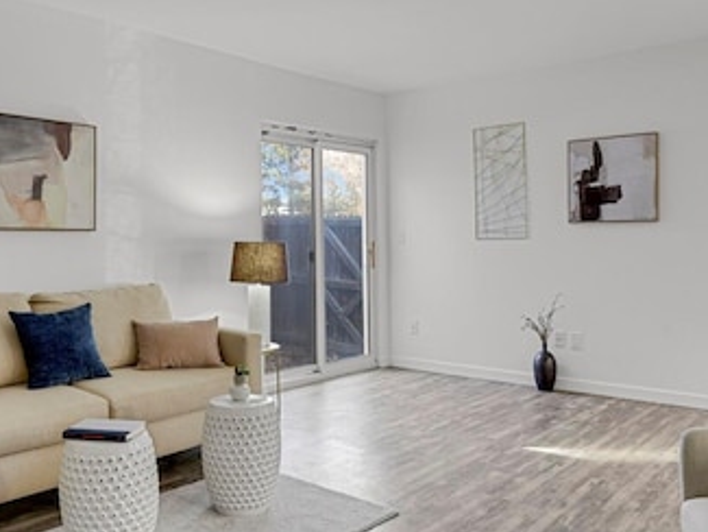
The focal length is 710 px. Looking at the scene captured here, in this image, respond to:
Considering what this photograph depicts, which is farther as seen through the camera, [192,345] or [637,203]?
[637,203]

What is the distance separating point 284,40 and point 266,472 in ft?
9.40

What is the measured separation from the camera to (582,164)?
18.0 feet

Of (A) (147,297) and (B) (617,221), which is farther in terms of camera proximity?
(B) (617,221)

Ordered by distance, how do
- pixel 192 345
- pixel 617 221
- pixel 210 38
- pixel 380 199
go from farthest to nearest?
1. pixel 380 199
2. pixel 617 221
3. pixel 210 38
4. pixel 192 345

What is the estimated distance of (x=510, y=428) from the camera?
177 inches

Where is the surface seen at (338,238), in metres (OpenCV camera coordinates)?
(-0.15, -0.24, 6.06)

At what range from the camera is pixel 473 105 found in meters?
5.98

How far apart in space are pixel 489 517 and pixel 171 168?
285 centimetres

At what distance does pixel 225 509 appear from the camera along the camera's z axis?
9.61 feet

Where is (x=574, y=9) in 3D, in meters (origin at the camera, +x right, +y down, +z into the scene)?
(1.26, -1.50, 4.22)

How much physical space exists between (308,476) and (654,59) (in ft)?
12.4

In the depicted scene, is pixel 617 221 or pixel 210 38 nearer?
pixel 210 38

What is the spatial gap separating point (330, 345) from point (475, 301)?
1266 millimetres

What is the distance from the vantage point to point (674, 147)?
5.10m

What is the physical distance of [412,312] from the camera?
6393 mm

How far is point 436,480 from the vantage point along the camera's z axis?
11.5ft

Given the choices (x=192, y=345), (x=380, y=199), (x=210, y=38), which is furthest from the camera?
(x=380, y=199)

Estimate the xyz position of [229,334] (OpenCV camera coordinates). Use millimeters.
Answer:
(-722, 389, 4003)

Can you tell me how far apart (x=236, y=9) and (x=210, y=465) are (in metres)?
2.51

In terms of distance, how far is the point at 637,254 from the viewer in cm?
530

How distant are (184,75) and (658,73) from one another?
329 cm

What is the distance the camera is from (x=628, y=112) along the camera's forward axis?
5258mm
